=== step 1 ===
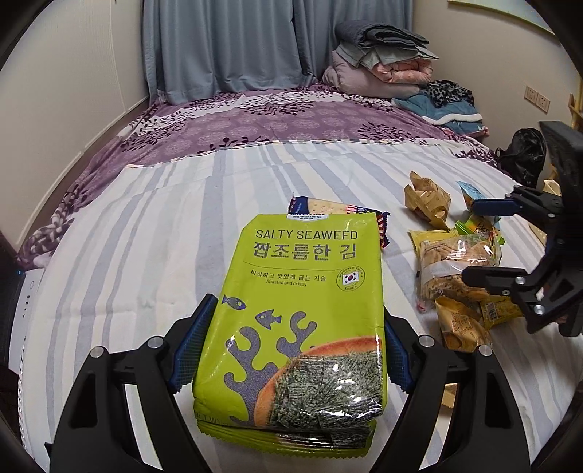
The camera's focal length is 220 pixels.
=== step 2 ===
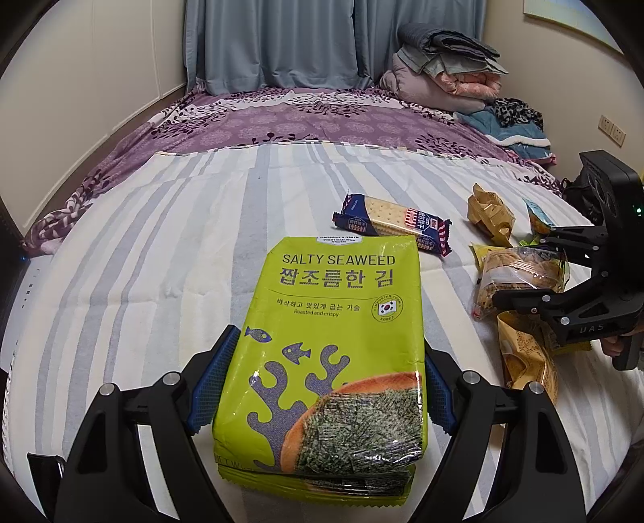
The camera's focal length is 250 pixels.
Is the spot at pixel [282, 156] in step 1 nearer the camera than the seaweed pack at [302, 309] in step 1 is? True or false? false
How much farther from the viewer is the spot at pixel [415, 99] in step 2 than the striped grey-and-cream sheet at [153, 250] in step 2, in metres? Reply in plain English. It's 0.829 metres farther away.
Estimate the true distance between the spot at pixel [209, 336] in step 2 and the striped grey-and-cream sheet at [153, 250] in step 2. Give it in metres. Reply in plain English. Around 0.134 metres, point to point.
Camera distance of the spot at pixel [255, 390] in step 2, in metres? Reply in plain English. It's roughly 0.085 metres from the lens.
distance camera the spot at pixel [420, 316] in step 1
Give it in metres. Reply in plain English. About 0.175 metres.
